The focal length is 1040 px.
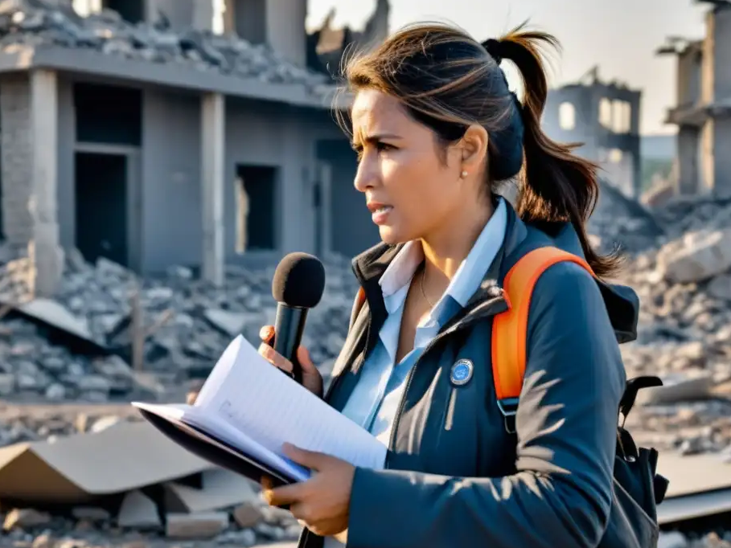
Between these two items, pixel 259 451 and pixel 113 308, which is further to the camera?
pixel 113 308

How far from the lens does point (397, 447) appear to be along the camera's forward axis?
1.78 m

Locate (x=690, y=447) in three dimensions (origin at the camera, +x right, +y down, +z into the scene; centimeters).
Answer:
(219, 117, 694)

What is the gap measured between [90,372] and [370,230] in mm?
10225

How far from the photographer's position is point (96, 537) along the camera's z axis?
551cm

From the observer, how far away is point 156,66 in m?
14.4

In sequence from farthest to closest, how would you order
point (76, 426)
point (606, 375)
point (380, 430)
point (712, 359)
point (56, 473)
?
point (712, 359)
point (76, 426)
point (56, 473)
point (380, 430)
point (606, 375)

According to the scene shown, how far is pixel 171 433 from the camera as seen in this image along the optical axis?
6.07 feet

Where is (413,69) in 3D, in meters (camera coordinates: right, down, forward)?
(0.08, -0.36, 1.81)

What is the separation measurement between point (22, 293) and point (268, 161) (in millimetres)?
6519

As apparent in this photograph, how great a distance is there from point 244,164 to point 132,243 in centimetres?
301

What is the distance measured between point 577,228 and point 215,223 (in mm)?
13899

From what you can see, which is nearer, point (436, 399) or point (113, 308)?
point (436, 399)

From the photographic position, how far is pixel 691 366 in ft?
38.1

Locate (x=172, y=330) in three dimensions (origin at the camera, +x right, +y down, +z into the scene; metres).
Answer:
(-2.36, 0.69, 12.71)

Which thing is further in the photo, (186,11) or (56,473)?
(186,11)

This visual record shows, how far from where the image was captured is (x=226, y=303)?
14742 mm

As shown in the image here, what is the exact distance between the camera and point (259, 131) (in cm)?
1818

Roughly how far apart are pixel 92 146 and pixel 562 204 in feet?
45.7

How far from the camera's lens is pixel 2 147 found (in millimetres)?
14054

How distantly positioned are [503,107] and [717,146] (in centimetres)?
2744

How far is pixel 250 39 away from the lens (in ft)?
62.8

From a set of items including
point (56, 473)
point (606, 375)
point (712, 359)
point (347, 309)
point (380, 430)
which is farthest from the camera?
point (347, 309)
